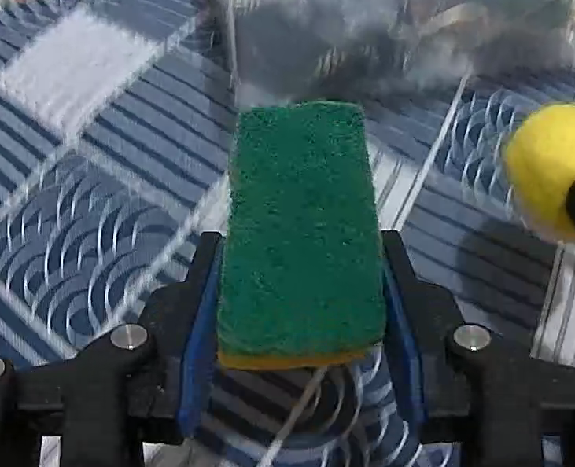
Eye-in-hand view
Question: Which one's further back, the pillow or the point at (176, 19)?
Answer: Not in the image.

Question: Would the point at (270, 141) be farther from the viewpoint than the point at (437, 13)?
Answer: No.

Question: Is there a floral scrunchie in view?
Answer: No.

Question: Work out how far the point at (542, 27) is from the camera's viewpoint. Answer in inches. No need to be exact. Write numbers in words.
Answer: Eight inches.

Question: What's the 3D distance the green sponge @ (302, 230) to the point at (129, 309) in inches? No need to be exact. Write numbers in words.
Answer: Four inches.

